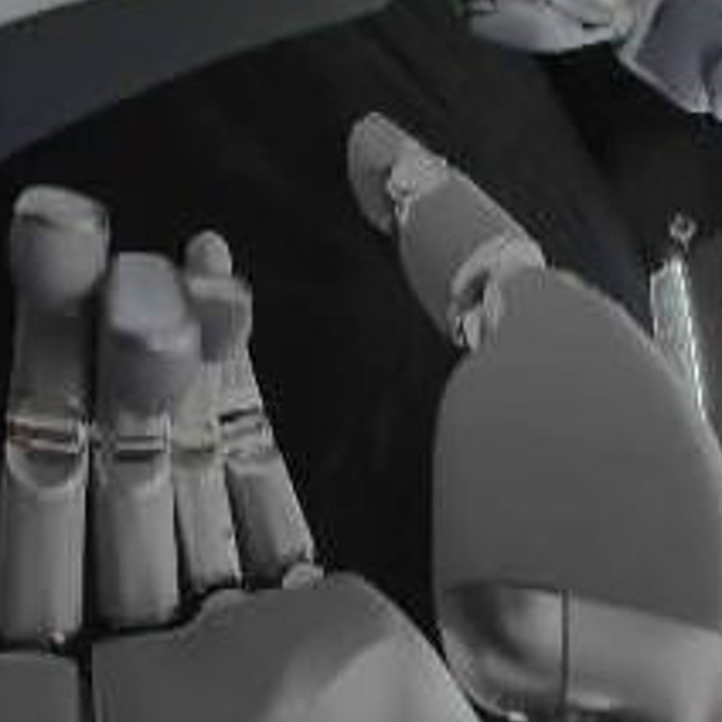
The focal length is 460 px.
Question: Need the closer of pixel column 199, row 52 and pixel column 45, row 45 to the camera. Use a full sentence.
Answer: Of pixel column 199, row 52 and pixel column 45, row 45, nearest the camera position is pixel column 45, row 45.

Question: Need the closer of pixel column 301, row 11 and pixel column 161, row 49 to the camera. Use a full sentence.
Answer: Of pixel column 301, row 11 and pixel column 161, row 49, nearest the camera position is pixel column 161, row 49.

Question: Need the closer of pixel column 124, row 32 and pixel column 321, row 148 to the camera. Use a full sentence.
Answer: Of pixel column 124, row 32 and pixel column 321, row 148, nearest the camera position is pixel column 124, row 32.

